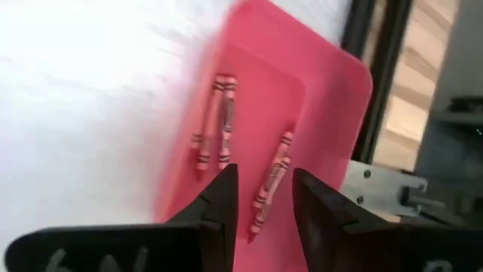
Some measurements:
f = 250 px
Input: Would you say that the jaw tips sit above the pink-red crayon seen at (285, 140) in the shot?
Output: no
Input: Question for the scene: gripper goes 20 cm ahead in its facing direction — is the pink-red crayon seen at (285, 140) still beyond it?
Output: no
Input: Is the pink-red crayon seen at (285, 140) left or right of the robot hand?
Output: right
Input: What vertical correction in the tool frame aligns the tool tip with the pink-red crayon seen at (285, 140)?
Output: down: 2.9 cm
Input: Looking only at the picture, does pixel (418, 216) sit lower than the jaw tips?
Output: yes
